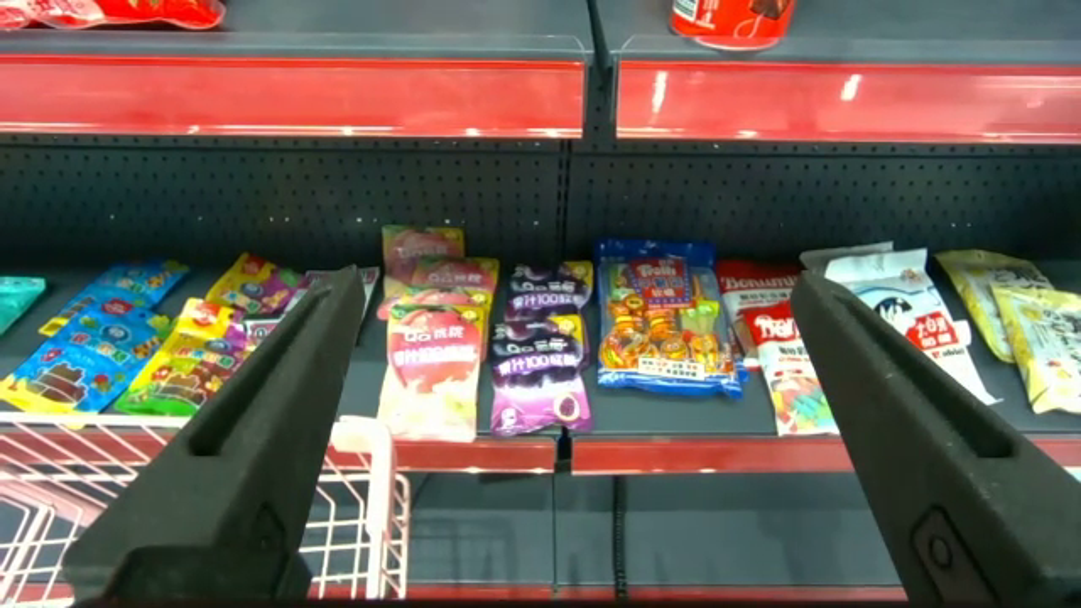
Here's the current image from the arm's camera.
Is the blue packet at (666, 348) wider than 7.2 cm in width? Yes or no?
Yes.
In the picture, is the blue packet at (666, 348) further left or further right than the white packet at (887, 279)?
Left.
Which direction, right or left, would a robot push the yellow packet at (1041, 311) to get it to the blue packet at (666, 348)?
Left.
